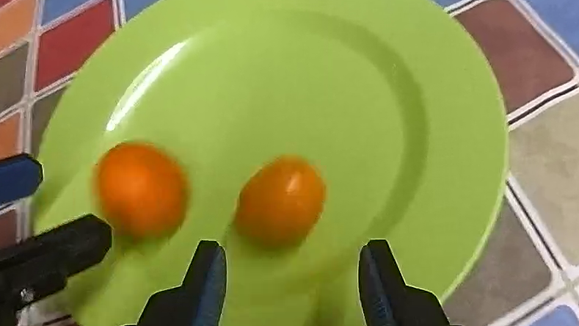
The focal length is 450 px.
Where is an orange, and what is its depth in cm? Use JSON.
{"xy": [140, 186], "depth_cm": 16.6}
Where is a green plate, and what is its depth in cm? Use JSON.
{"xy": [336, 67], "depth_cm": 22.1}
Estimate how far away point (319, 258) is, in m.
0.170
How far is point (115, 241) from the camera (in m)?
0.184
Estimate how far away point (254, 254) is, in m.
0.177
